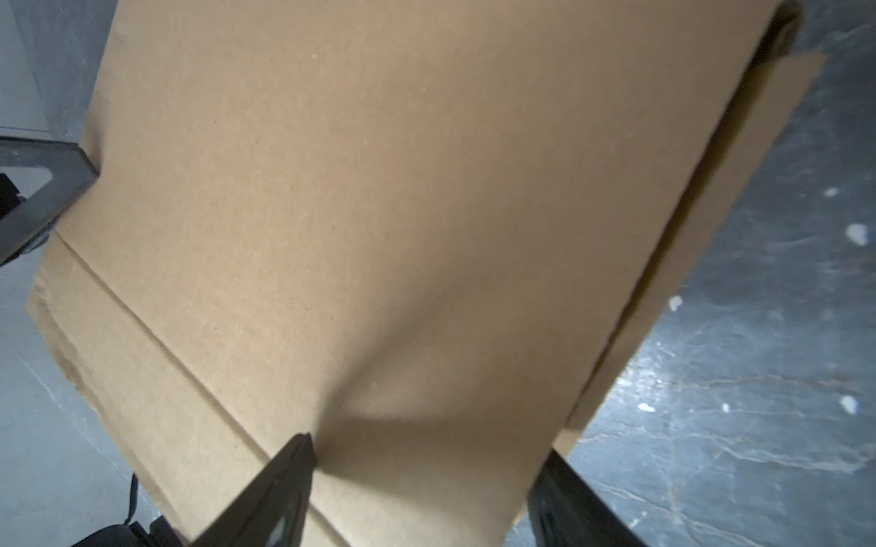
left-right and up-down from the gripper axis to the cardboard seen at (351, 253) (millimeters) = left: 19 / up: 52
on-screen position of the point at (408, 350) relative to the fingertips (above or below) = above
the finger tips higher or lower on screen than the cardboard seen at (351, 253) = lower
